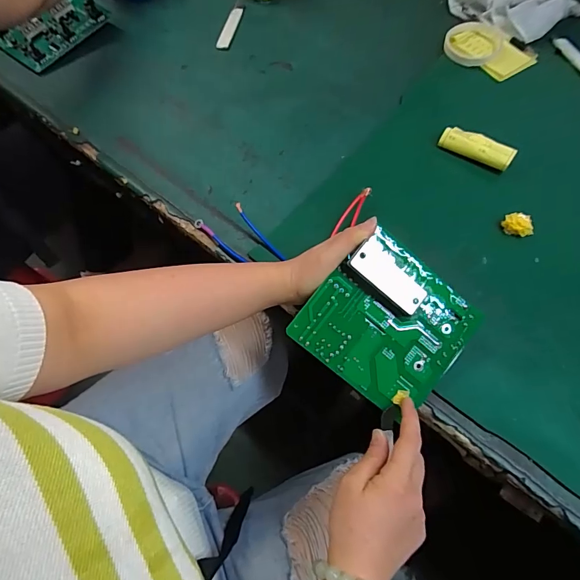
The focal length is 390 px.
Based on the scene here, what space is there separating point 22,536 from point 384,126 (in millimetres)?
594

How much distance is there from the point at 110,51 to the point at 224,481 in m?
0.935

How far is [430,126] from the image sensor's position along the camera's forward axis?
57.2 cm

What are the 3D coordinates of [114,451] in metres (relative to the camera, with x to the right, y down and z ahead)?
(-0.112, 0.103, 0.249)

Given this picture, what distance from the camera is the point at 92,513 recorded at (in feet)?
0.703

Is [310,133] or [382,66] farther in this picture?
[382,66]

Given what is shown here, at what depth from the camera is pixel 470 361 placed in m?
0.448

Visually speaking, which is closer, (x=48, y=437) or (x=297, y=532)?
(x=48, y=437)

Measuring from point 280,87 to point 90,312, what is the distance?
47.9 centimetres

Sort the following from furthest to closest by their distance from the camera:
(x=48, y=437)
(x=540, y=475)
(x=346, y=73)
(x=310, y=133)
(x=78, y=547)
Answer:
1. (x=346, y=73)
2. (x=310, y=133)
3. (x=540, y=475)
4. (x=48, y=437)
5. (x=78, y=547)

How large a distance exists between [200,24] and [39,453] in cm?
74.1

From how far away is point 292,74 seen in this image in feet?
2.110

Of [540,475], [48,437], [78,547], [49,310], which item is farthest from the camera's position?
[540,475]

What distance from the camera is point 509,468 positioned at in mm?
377

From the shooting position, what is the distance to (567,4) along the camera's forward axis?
2.205ft

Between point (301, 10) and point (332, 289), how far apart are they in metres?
0.613

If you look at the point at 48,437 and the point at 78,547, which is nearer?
the point at 78,547

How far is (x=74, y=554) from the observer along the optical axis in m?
0.195

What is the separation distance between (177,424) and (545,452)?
39.5 centimetres

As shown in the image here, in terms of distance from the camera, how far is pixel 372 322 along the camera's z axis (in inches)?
15.14

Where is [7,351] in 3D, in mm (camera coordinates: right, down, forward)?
(-188, 41, 261)

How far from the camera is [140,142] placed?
553 millimetres

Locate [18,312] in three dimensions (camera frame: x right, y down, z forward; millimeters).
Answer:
(-191, 16, 276)
